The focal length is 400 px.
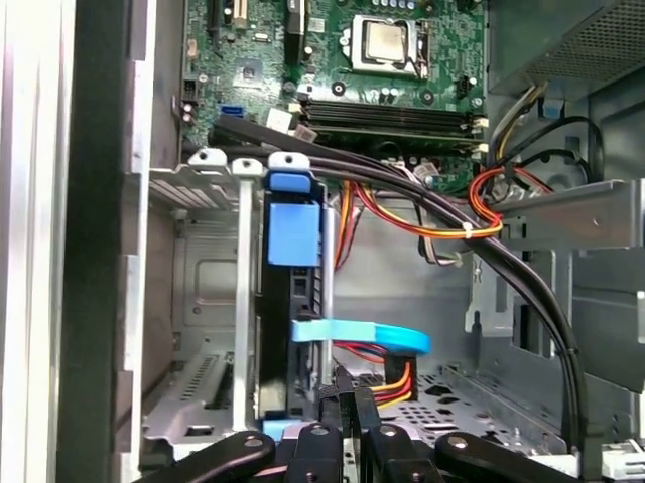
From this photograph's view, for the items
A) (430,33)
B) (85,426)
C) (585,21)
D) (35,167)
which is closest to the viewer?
(85,426)

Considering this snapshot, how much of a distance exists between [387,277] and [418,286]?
2.9 cm

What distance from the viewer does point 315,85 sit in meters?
0.316

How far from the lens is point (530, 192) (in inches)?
11.91

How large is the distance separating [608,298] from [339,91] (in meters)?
0.243

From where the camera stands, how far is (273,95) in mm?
311

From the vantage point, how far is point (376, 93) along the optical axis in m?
0.322

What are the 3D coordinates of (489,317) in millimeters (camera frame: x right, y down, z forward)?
(120, 51, 287)

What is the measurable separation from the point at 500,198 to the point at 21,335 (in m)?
0.389

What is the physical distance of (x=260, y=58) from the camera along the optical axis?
1.020 ft

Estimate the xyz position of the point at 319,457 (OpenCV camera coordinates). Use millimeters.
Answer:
(-1, 51, 95)

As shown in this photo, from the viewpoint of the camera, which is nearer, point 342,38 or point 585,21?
point 585,21

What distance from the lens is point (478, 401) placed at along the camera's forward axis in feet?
0.871

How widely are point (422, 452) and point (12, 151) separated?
14.03 inches

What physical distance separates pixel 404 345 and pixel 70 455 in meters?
0.134

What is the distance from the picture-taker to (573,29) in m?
0.249

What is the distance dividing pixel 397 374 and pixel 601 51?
0.266 meters

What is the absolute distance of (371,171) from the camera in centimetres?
25.3

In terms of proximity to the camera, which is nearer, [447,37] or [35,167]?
[35,167]

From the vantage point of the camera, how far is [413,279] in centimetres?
34.0

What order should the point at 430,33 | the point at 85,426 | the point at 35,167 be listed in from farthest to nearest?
the point at 430,33 → the point at 35,167 → the point at 85,426

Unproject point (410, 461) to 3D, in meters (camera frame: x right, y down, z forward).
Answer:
(0.020, 0.050, 0.091)

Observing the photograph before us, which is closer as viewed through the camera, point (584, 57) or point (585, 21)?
point (585, 21)
